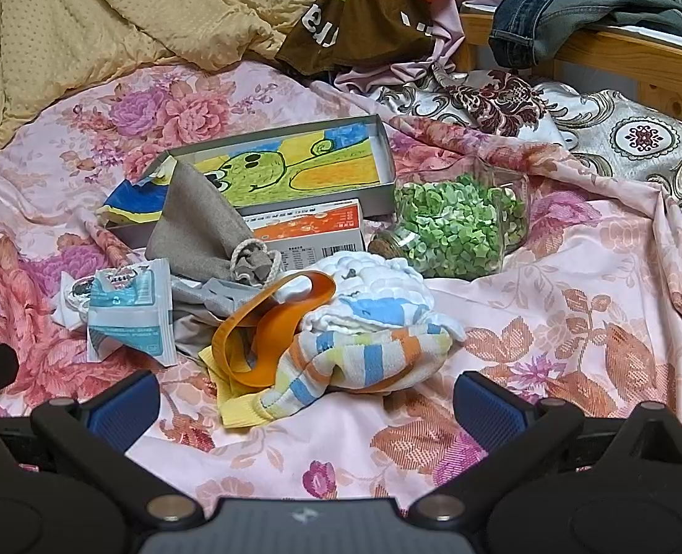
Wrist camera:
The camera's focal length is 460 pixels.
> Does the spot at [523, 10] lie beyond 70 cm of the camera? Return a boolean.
False
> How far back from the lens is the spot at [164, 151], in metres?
0.672 m
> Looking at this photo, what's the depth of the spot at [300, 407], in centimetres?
27.8 cm
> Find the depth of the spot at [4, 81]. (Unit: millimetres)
705 mm
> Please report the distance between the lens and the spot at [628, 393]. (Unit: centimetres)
25.3 cm
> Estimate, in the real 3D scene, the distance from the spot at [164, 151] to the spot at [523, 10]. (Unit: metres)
0.586 m
